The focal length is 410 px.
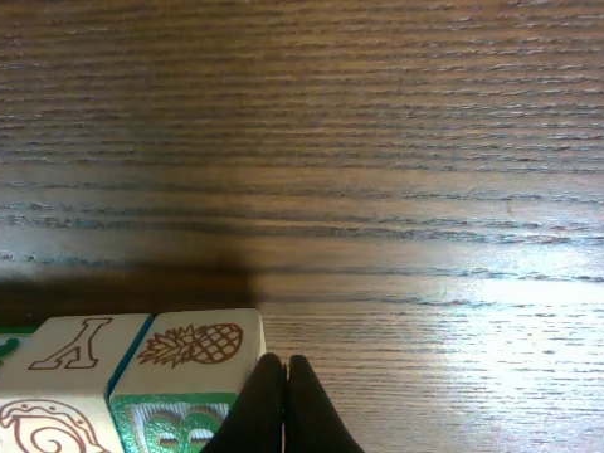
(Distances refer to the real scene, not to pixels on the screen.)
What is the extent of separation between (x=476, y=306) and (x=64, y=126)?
4.42 inches

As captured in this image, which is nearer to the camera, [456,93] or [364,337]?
[456,93]

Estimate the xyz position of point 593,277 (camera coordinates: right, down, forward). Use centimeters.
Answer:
(7.3, 1.3, 10.5)

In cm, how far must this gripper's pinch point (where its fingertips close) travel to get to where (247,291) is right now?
2.5

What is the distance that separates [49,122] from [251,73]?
5.0 cm

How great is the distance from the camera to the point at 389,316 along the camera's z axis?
0.111m

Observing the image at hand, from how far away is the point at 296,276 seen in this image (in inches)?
4.22

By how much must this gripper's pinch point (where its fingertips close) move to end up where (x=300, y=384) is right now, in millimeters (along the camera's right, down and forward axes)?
(5, -5, -19)

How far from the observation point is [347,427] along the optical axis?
128 millimetres

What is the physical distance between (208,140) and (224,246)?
0.027m

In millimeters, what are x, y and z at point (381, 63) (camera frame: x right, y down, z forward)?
(17, -34, 87)

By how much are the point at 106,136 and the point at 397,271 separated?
78 mm

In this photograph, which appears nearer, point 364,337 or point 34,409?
point 34,409

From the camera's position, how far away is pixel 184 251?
0.106 m

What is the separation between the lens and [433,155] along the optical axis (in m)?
0.094

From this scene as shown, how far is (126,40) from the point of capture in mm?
86

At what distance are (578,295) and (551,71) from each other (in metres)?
0.057

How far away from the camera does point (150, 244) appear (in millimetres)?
105

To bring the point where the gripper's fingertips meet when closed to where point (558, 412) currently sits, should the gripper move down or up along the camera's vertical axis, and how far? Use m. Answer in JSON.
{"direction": "down", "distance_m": 0.020}

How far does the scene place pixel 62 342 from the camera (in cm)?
10.3

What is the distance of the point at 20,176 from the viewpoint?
9.8 centimetres

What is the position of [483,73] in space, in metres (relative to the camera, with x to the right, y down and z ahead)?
(0.038, -0.032, 0.087)

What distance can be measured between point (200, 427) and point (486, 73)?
96 millimetres

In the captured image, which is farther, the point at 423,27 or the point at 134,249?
the point at 134,249

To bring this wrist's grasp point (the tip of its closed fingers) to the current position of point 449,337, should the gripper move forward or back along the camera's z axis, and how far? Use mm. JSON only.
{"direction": "forward", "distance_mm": 19}
